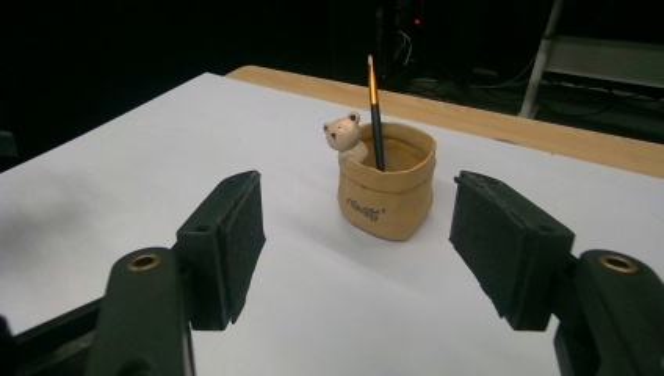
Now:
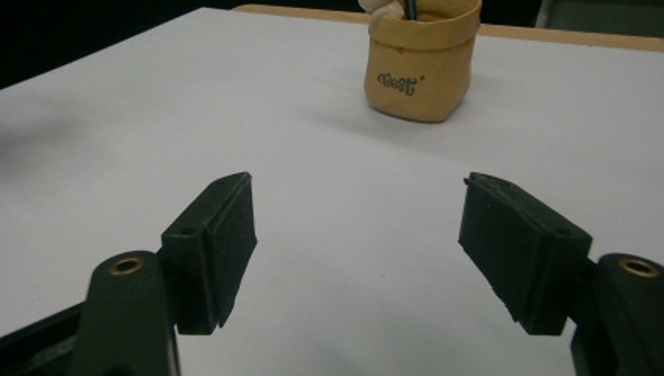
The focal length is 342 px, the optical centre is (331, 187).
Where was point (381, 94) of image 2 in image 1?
[351, 213]
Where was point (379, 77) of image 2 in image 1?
[348, 200]
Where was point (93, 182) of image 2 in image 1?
[91, 285]
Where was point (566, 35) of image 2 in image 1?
[538, 126]
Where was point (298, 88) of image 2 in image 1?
[282, 184]
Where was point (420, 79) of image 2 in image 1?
[382, 211]
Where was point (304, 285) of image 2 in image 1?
out of view
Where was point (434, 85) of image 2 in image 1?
[394, 216]
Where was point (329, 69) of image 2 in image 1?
[313, 163]
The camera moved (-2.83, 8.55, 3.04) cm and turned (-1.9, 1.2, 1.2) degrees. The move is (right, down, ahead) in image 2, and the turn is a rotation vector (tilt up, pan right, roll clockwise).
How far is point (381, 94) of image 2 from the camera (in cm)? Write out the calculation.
Match in image 1: (351, 213)
Lens distortion: small
Corrected for the turn = (351, 213) rotated by (1.9, -1.2, -1.2) degrees = (344, 201)
Shift in y = 201 - 94 = 107 px
Pixels from centre = 201 - 187 = 14 px
Depth = (focal length * move down - pixels from centre * move ahead) / shift = (342 * 8.55 - 14 * 3.04) / 107 = (2924.1 - 42.56) / 107 = 2881.54 / 107 = 26.9 cm
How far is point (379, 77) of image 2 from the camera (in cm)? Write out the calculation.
Match in image 1: (348, 200)
Lens distortion: small
Corrected for the turn = (348, 200) rotated by (1.9, -1.2, -1.2) degrees = (341, 188)
Shift in y = 188 - 77 = 111 px
Pixels from centre = 188 - 187 = 1 px
Depth = (focal length * move down - pixels from centre * move ahead) / shift = (342 * 8.55 - 1 * 3.04) / 111 = (2924.1 - 3.04) / 111 = 2921.06 / 111 = 26.3 cm
